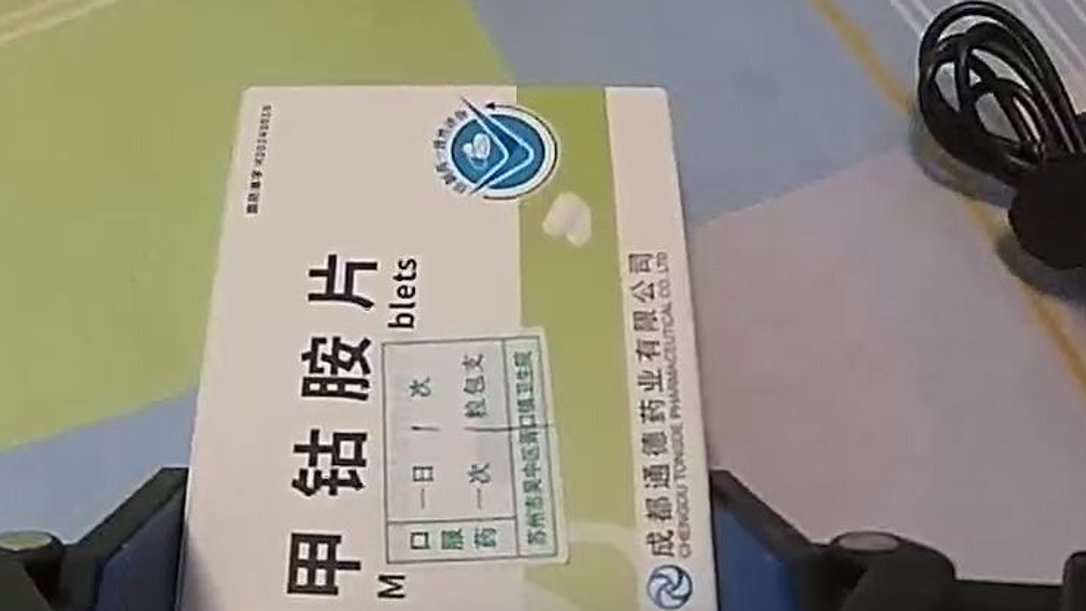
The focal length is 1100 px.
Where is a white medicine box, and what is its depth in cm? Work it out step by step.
Pixel: (455, 407)
Opposite edges: (190, 450), (705, 450)
Size in pixels = 705 - 190 = 515 px
True size ≈ 7.0 cm
Distance = focal length · true size / size in pixels = 1100 · 7.0 / 515 = 15.0 cm
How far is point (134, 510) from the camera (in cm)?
13.0
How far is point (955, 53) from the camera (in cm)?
18.9
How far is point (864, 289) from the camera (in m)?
0.191
